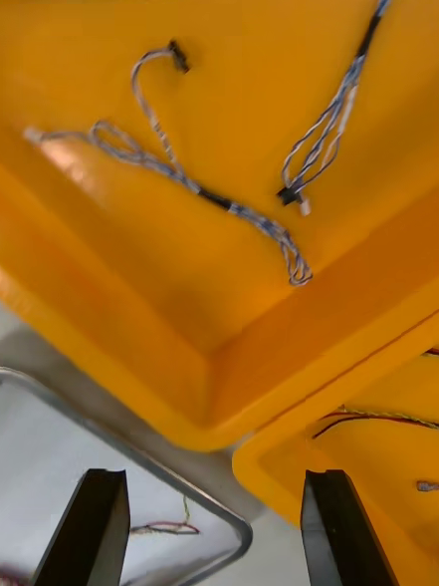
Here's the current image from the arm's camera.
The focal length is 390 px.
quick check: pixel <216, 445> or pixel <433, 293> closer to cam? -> Pixel <433, 293>.
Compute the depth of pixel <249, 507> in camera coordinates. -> 34 cm.
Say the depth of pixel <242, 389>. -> 22 cm.
